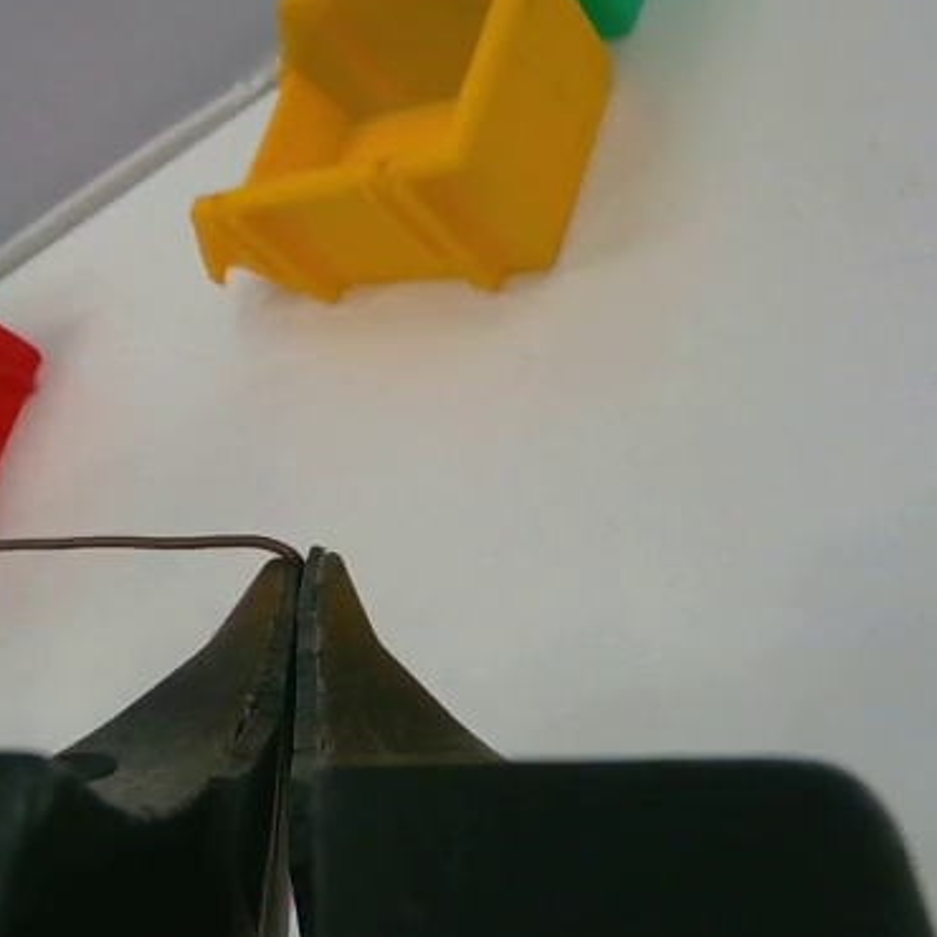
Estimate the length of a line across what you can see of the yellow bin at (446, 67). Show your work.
True size ≈ 17.6 cm
Edge pixels: (197, 200), (609, 58)
Size in the image = √((609 − 197)² + (200 − 58)²) = 436 px
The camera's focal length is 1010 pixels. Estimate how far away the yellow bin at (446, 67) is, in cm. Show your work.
Distance from the camera = focal length × true size / size in the image = 1010 × 17.6 / 436 = 40.8 cm
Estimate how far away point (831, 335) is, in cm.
30.2
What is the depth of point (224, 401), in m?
0.473
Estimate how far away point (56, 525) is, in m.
0.510
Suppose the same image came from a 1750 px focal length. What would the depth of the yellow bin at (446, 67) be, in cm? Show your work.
Distance from the camera = focal length × true size / size in the image = 1750 × 17.6 / 436 = 70.6 cm
